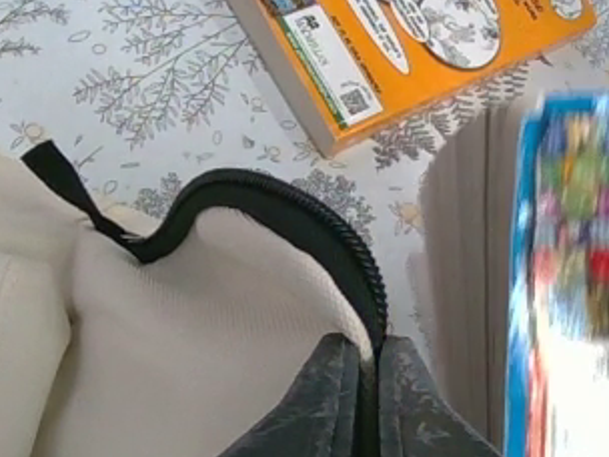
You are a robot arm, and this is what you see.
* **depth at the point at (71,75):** 43 cm
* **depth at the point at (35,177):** 39 cm
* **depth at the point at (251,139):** 45 cm
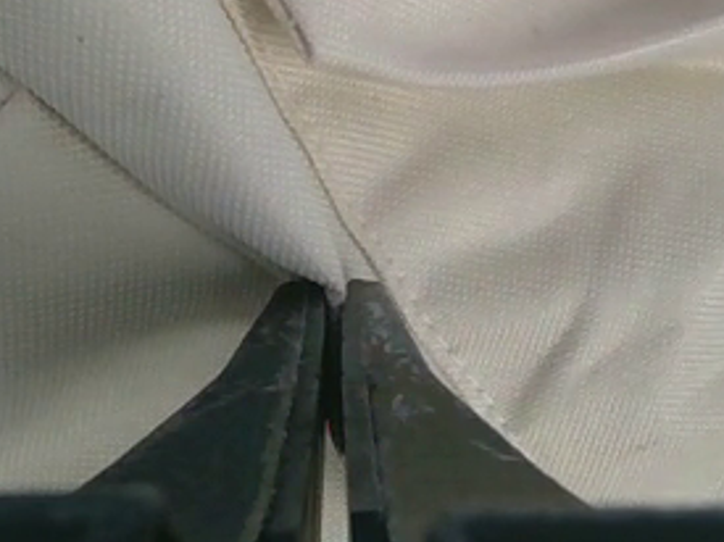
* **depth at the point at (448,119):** 18 cm
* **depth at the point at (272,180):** 14 cm
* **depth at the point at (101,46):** 14 cm
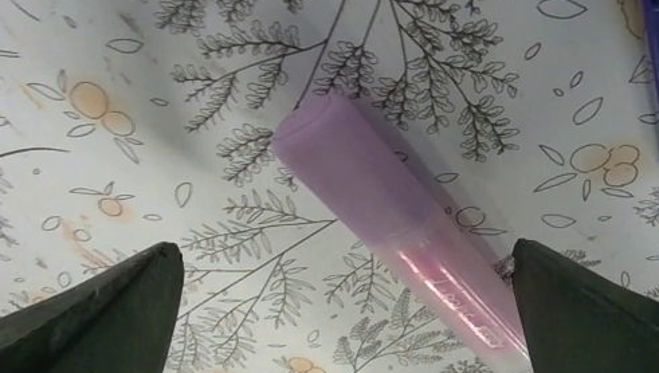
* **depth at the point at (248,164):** 17 cm
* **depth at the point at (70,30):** 15 cm
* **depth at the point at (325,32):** 14 cm
